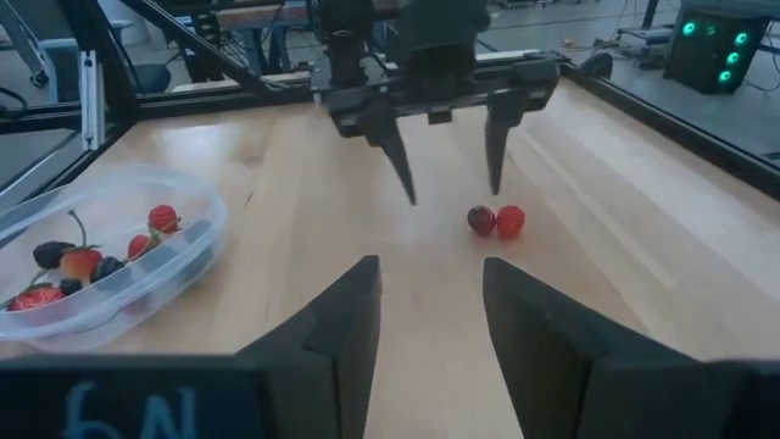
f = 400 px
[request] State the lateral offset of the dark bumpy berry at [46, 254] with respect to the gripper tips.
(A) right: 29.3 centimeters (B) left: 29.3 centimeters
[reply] (B)
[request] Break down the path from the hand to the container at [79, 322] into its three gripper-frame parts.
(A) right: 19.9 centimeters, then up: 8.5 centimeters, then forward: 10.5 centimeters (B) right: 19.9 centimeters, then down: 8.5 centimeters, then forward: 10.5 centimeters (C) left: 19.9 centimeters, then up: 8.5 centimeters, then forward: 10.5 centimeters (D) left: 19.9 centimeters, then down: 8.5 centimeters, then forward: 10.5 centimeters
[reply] (D)
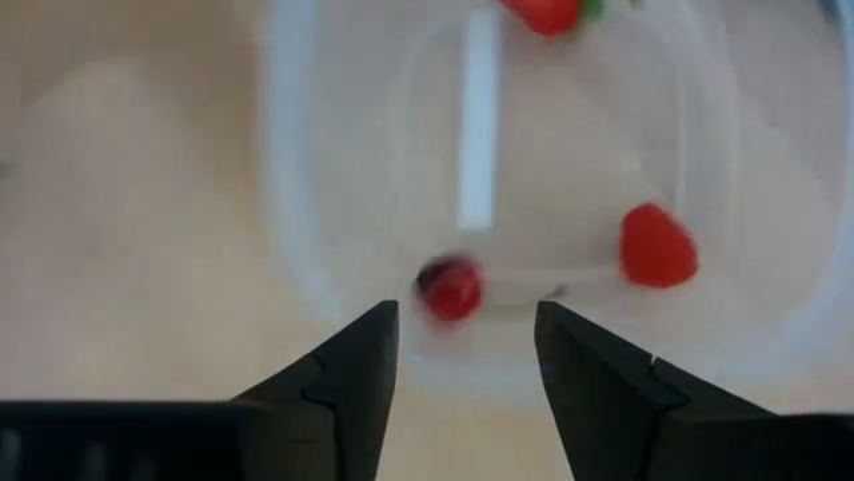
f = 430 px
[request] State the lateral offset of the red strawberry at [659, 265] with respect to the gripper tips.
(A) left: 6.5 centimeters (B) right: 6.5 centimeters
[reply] (B)
